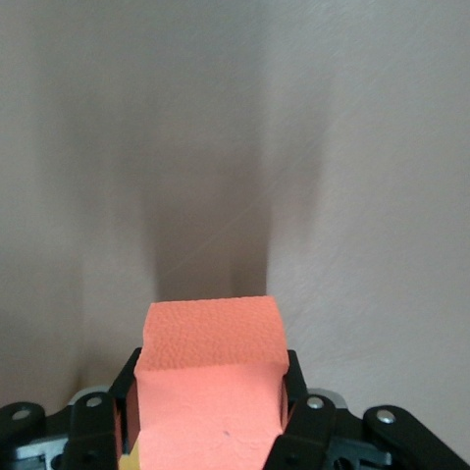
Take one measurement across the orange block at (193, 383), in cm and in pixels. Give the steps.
Physical span ~ 5.1 cm
Opposite edges: (137, 383), (282, 383)
Span in the image = 282 - 137 = 145 px
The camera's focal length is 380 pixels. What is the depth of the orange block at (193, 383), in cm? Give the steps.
Distance from the camera = focal length * physical span / span in the image = 380 * 5.1 / 145 = 13.4 cm
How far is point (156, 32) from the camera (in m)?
0.182
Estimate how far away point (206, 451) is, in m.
0.139
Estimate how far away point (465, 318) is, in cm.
21.2
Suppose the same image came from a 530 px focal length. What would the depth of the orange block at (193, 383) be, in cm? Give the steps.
Distance from the camera = focal length * physical span / span in the image = 530 * 5.1 / 145 = 18.6 cm
